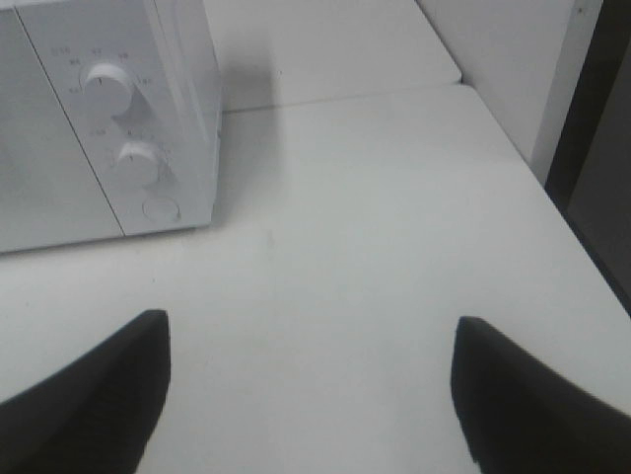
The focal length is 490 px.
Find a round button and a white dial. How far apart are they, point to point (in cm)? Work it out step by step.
Round button: at (108, 86), depth ≈ 37.8 cm
White dial: at (141, 160), depth ≈ 42.9 cm
Difference across the image ≈ 5.0 cm
Depth difference = 42.9 - 37.8 = 5.1 cm
Straight-line distance = √(difference across the image² + depth difference²) = √(5.0² + 5.1²) = 7.1 cm
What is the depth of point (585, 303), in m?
0.428
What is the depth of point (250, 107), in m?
0.687
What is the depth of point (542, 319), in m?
0.420
